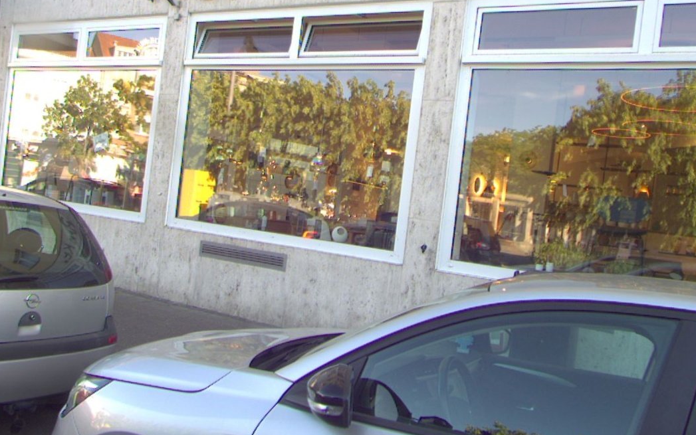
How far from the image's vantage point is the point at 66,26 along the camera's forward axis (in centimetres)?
931

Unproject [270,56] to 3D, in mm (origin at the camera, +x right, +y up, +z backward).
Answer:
(-908, 1800, -7580)

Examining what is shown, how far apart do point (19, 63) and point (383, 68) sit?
240 inches

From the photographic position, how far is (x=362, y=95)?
12.2m

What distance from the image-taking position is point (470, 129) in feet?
21.9

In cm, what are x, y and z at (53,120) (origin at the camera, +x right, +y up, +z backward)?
(-489, 155, -1068)

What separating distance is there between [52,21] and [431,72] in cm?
601

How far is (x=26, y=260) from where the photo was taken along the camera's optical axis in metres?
3.59

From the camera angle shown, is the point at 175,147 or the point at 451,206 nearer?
the point at 451,206

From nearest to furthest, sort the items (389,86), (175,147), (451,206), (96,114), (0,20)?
(451,206)
(175,147)
(0,20)
(96,114)
(389,86)

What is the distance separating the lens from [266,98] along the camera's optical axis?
55.8 ft

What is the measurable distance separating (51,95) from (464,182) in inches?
293

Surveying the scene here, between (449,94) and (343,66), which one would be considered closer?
(449,94)

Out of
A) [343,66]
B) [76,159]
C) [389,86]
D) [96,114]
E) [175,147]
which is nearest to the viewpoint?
[343,66]

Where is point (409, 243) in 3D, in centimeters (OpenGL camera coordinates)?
(61, -25, -661)

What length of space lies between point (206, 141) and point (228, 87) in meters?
6.20

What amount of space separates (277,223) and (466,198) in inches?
156

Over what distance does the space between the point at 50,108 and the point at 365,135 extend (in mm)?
5591

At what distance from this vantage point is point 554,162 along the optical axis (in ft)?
37.9

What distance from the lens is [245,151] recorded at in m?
19.9

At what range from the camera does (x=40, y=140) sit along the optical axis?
34.5 feet

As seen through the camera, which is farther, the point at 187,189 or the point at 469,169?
the point at 187,189

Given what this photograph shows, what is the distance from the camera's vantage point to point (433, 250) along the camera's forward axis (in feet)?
21.2
